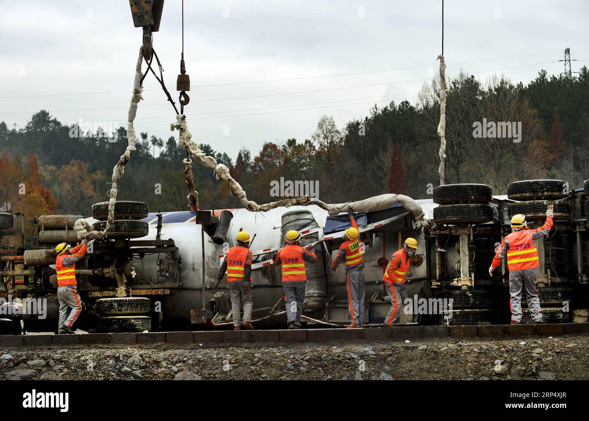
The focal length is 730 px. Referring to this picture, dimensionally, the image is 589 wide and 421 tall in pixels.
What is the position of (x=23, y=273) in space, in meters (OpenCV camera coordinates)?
(-6.29, 1.47, 16.89)

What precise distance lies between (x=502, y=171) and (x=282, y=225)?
26.5 meters

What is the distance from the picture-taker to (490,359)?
11656mm

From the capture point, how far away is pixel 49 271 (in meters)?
16.9

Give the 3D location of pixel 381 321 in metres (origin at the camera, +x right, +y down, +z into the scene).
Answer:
(1.80, 2.31, 15.09)

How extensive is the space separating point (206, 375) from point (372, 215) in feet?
17.9

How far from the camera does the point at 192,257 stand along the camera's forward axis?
16422 millimetres

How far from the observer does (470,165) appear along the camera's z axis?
39719 mm

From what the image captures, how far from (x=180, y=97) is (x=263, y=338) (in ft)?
16.7

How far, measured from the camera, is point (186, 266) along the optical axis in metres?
16.4

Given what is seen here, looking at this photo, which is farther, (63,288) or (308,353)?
(63,288)

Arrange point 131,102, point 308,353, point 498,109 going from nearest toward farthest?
point 308,353 < point 131,102 < point 498,109

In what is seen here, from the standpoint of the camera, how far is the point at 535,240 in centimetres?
1362

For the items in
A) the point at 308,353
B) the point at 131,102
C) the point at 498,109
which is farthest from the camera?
the point at 498,109

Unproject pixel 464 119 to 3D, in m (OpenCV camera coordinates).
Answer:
(9.52, -5.10, 40.84)

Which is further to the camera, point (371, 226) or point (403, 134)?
point (403, 134)

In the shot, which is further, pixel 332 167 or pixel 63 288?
pixel 332 167

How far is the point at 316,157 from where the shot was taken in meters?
50.2

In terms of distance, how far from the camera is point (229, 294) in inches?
632

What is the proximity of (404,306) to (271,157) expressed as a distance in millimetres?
39268

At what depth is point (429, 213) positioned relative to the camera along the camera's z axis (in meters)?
15.9

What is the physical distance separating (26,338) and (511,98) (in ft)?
116

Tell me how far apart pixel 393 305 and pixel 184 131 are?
5599 mm
